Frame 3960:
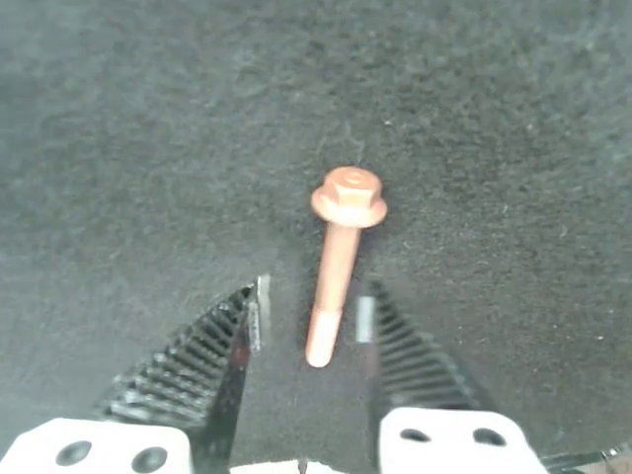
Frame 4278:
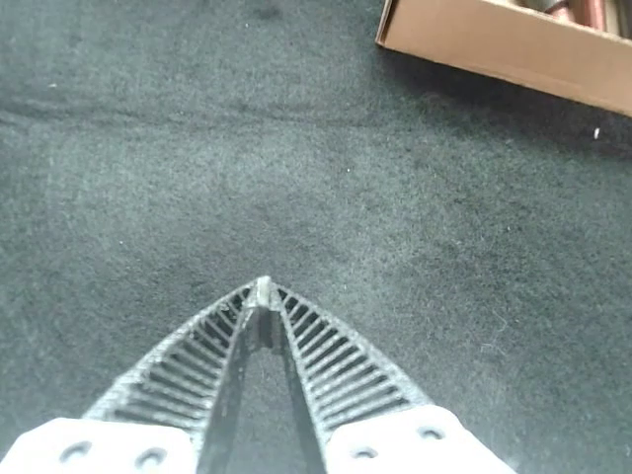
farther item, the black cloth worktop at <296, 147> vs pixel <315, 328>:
The black cloth worktop at <296, 147>.
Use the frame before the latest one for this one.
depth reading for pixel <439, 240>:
5.3 inches.
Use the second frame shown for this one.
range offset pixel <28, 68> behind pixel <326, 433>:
3.7 inches.
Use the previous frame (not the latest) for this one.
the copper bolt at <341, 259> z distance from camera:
4.9 inches.
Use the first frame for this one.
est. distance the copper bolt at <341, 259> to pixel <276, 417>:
3.1 inches.
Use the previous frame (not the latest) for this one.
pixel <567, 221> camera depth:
5.2 inches.
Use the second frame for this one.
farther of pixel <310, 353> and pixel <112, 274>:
Pixel <112, 274>.
